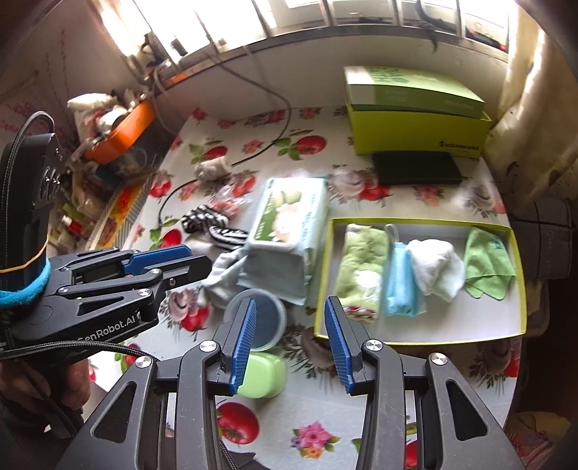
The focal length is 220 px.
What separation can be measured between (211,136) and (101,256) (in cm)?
52.4

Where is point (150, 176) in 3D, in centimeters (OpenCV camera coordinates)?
(-40.3, -20.3, 53.6)

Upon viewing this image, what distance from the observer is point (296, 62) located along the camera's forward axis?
0.371 m

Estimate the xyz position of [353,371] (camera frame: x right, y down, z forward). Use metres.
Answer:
(0.024, 0.046, 0.070)

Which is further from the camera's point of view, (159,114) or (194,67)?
(159,114)

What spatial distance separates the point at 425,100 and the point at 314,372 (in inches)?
16.56

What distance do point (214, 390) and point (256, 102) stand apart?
0.611 m

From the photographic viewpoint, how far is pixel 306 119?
1.572 ft

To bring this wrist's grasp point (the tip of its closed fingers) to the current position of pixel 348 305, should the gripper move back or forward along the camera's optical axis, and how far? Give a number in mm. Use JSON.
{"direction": "forward", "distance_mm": 95}

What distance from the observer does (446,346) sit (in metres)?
0.197

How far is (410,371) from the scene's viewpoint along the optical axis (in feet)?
0.212

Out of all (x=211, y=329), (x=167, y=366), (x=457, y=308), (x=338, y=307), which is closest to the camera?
(x=167, y=366)

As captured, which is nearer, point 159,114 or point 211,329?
point 211,329

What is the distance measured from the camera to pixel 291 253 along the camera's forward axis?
0.824 feet

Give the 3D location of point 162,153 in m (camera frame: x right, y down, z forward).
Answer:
(-0.432, -0.316, 0.623)

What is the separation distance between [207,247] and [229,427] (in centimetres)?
27.9

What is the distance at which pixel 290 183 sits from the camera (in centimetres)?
30.3

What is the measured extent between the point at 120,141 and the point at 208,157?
0.285 metres

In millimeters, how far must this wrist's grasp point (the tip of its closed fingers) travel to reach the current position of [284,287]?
140

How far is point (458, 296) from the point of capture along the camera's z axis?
0.710 feet

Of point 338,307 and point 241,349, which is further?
point 338,307

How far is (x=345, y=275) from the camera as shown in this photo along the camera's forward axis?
240mm

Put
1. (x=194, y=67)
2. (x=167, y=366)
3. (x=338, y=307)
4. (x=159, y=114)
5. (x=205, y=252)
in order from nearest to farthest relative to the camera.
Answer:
1. (x=167, y=366)
2. (x=338, y=307)
3. (x=205, y=252)
4. (x=194, y=67)
5. (x=159, y=114)

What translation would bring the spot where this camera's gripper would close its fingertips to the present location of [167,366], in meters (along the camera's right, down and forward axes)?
(-0.048, 0.010, -0.061)

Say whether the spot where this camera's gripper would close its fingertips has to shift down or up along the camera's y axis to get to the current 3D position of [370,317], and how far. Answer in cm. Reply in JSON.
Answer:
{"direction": "down", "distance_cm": 4.4}

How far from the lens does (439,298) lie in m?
0.225

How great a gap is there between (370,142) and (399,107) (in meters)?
0.089
